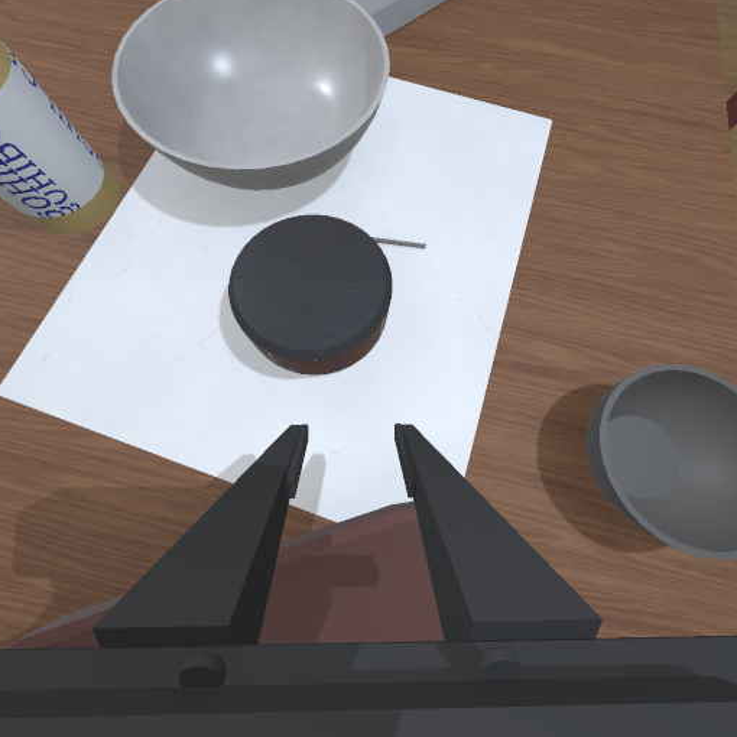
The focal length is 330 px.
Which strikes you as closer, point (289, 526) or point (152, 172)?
point (289, 526)

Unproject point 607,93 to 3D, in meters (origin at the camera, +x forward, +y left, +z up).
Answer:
(0.265, -0.186, 0.215)

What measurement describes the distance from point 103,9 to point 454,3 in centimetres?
29.7

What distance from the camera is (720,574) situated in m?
0.171

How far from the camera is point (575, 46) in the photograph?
0.913ft

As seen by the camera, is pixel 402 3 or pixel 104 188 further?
pixel 402 3

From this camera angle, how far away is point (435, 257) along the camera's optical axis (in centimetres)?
21.3

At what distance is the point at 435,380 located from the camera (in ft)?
0.622

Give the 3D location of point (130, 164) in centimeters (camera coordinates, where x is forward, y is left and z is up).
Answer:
(22.7, 16.9, 14.4)

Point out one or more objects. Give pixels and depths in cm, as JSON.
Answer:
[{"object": "bowl", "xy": [682, 460], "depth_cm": 18.1}, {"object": "can", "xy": [311, 294], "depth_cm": 16.3}, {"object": "bottle", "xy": [22, 136], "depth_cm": 15.8}]

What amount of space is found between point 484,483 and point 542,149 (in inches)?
9.36

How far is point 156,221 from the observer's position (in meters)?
0.211

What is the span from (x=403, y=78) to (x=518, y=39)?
4.22 inches

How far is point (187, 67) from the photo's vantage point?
0.219 m

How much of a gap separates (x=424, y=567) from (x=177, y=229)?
0.814 feet

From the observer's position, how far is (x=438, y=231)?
21.8 cm

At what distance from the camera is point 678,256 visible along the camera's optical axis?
0.737 ft
